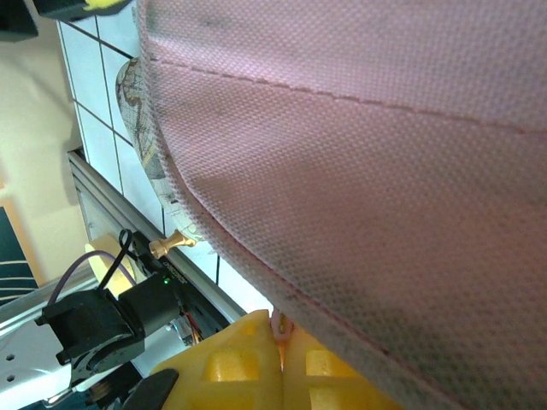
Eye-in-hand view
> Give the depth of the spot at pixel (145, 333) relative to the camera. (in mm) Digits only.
390
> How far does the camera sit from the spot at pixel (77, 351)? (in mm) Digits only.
323
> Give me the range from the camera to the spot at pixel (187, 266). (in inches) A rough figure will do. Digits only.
16
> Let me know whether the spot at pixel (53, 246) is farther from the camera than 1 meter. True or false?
False.
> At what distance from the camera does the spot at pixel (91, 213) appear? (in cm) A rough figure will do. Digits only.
59
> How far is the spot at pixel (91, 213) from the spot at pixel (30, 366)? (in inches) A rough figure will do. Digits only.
13
